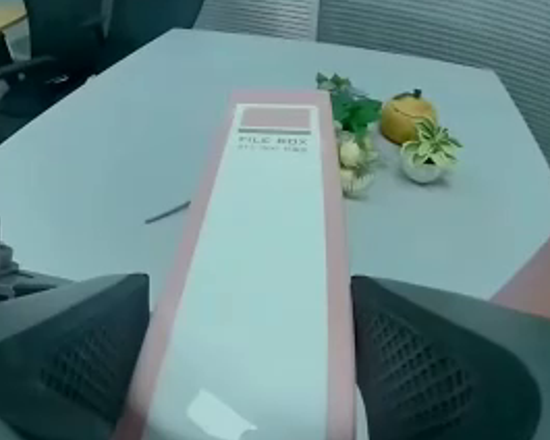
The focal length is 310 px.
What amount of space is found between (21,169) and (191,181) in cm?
31.5

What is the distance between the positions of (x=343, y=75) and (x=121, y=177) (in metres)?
0.525

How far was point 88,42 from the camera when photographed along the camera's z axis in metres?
1.145

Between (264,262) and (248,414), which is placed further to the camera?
(264,262)

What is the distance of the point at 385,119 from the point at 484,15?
729 mm

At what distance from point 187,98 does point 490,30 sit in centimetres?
99.7

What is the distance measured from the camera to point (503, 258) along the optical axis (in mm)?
383

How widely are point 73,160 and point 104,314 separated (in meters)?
0.500

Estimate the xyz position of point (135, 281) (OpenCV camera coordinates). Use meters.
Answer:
(-0.043, 0.021, 0.097)

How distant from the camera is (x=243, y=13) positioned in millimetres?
1102

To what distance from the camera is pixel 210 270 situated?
10.0cm

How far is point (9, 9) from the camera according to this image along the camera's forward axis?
1218mm

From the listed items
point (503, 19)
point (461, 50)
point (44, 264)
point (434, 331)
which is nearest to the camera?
point (434, 331)

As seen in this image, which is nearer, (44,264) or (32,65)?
(44,264)

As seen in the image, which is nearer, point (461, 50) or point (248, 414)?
point (248, 414)

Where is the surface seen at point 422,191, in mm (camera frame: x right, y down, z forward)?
(219, -33, 453)

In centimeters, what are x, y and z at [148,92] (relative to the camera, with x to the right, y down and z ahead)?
(-27.5, -26.5, 60.0)

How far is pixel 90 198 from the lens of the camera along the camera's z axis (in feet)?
1.381

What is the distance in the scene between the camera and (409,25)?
906 millimetres

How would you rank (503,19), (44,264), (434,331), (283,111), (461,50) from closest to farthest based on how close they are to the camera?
(434,331), (283,111), (44,264), (503,19), (461,50)

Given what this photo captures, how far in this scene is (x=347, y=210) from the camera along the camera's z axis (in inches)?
16.90

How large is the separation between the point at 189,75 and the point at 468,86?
0.676 meters

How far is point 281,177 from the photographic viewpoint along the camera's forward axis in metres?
0.114
